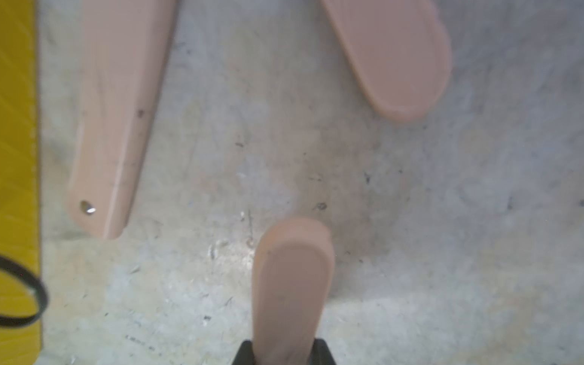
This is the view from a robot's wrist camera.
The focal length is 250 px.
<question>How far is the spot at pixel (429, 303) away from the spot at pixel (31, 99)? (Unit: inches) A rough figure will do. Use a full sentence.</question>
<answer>distance from the spot at pixel (429, 303) to the spot at pixel (31, 99) is roughly 7in</answer>
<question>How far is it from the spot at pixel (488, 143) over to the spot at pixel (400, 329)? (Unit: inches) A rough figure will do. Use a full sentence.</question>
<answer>The spot at pixel (400, 329) lies at a distance from the spot at pixel (488, 143) of about 3in.</answer>
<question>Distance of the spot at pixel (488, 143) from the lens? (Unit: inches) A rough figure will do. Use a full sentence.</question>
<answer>The estimated depth of the spot at pixel (488, 143) from the camera is 3in.</answer>
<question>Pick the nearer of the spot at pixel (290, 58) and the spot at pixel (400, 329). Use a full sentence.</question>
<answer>Out of the spot at pixel (290, 58) and the spot at pixel (400, 329), closest to the camera is the spot at pixel (290, 58).</answer>
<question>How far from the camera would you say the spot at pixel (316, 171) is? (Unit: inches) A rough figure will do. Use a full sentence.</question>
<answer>Measured from the camera, the spot at pixel (316, 171) is 3in away.</answer>
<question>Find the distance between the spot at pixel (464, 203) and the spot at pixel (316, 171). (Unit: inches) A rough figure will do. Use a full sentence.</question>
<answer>From the spot at pixel (464, 203) to the spot at pixel (316, 171) it is 2in.</answer>
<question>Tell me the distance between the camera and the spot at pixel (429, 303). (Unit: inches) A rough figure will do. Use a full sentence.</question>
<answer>The distance from the camera to the spot at pixel (429, 303) is 4in.</answer>
